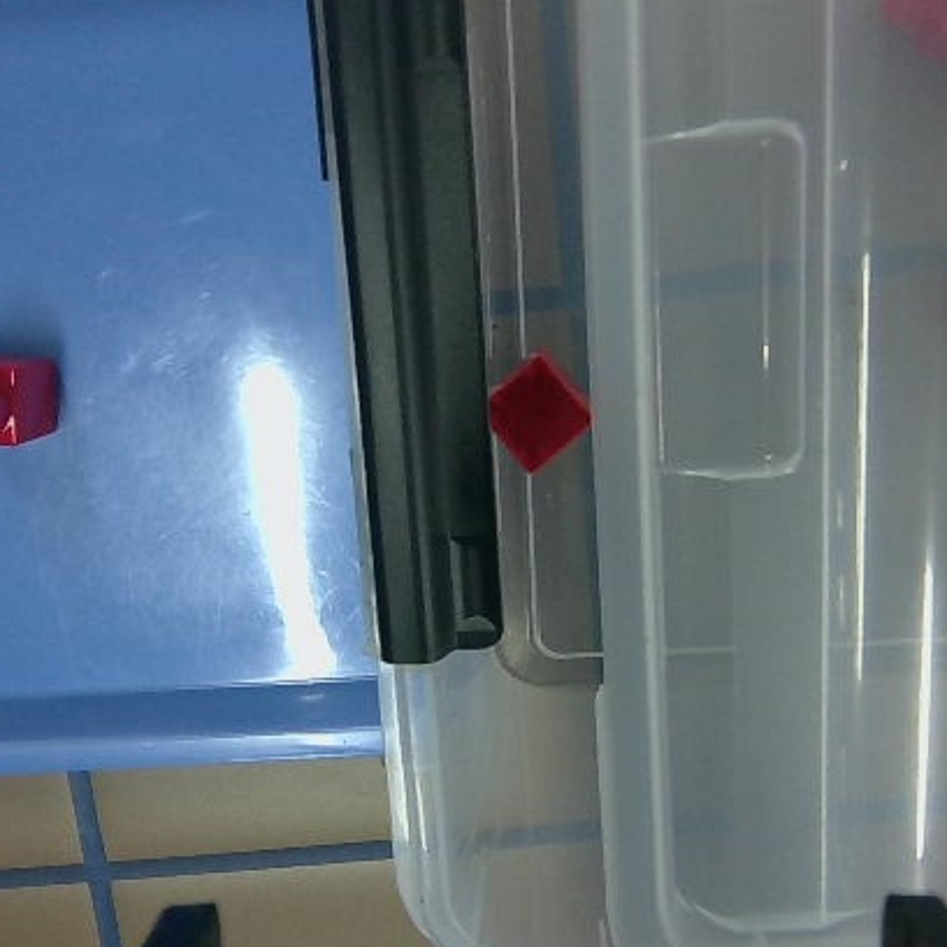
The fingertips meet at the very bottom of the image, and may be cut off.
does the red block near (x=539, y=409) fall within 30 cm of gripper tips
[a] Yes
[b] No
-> [a]
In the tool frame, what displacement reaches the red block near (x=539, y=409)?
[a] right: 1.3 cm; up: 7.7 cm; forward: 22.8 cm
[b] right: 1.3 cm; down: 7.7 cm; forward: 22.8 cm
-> [a]
